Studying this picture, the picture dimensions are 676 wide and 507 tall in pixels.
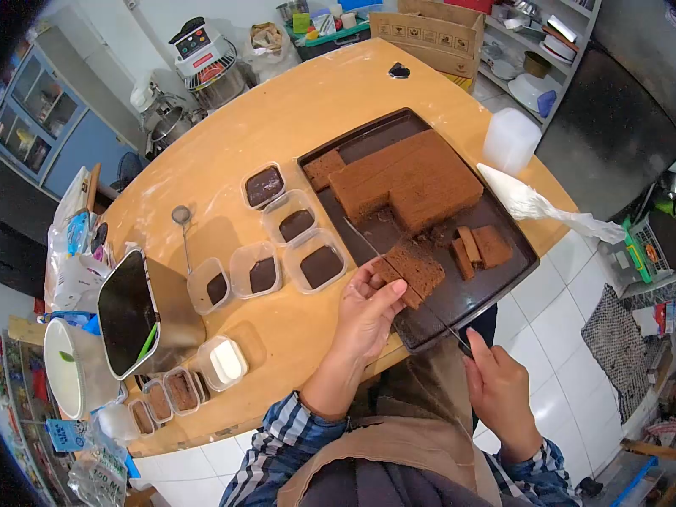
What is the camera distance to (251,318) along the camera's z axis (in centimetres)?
38.7

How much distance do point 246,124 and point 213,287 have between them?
36.8 centimetres

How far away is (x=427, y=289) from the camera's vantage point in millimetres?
255

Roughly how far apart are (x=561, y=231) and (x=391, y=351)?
0.34m

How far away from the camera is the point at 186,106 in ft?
4.61

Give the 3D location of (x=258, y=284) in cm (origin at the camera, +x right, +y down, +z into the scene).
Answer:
(-12.9, 4.9, 40.2)

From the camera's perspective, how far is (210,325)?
0.40 metres

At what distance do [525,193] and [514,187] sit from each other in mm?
19

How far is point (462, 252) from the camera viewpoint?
330mm

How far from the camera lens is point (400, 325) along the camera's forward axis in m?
0.33

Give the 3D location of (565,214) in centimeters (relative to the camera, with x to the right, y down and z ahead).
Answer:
(32.1, -5.7, 26.0)

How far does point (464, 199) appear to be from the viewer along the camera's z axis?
0.32m

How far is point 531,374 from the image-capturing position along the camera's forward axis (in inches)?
31.82

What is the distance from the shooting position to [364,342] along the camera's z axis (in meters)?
0.27

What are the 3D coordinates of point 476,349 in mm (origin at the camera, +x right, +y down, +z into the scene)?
(152, 107, 243)
